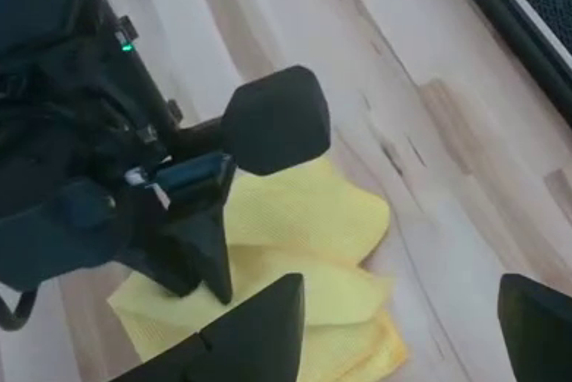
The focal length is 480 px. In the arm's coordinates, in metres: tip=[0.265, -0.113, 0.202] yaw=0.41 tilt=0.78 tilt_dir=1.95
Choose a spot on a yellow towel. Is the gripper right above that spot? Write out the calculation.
Yellow towel: pixel (305, 221)
Going straight down, the gripper lands at: (363, 376)
Error right in the picture: about -0.042 m
Error up in the picture: about 0.103 m
Picture right, in the arm's axes = (cos(yaw), sin(yaw)) = (cos(0.41), sin(0.41)) = (0.917, 0.399)
Picture up, in the arm's axes = (-sin(yaw), cos(yaw)) = (-0.399, 0.917)
Move = error right * picture right + error up * picture up = -0.042 * (0.917, 0.399) + 0.103 * (-0.399, 0.917) = (-0.080, 0.078) m
Target = tip + move = (0.265, -0.113) + (-0.080, 0.078) = (0.185, -0.035) m
Length of the move = sqrt((-0.080)^2 + 0.078^2) = 0.112 m
Lined up (within 0.02 m)? 0.112 >= 0.02, so no
